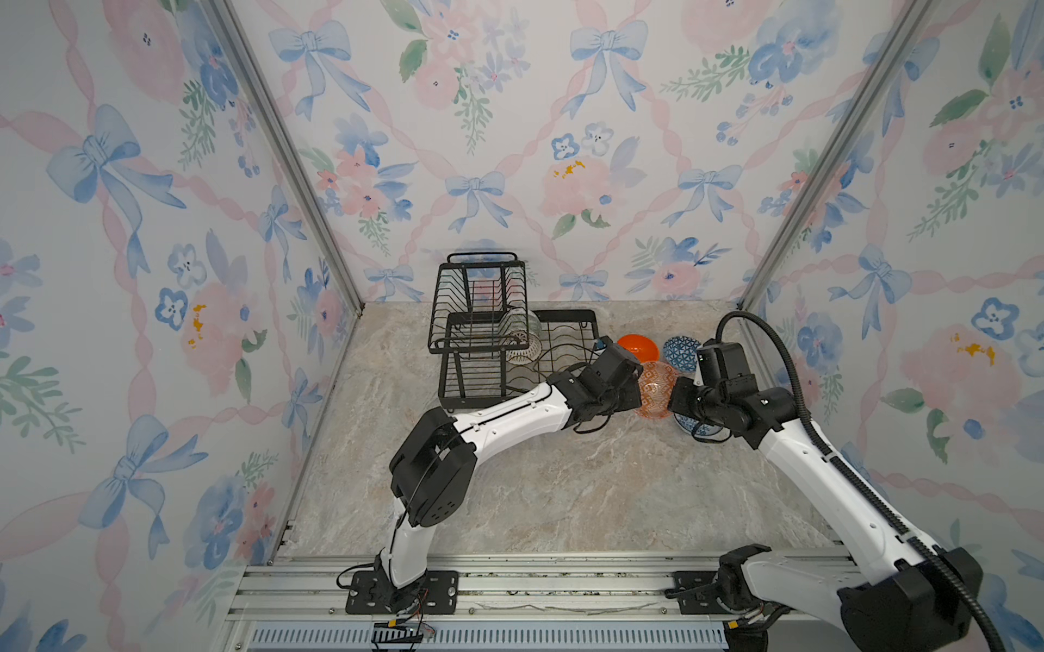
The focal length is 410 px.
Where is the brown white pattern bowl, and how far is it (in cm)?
(523, 357), 108.5 cm
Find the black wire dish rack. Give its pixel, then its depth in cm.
(495, 348), 81.3 cm
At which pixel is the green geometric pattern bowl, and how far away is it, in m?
(530, 321), 1.104 m
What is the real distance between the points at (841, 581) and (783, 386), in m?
0.691
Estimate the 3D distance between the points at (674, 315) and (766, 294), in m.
0.261
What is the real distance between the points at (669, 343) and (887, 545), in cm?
69.4
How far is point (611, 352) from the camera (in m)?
0.646
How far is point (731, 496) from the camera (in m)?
0.874
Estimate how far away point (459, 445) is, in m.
0.486
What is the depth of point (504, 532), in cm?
82.7
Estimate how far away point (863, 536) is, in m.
0.426
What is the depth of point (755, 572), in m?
0.635
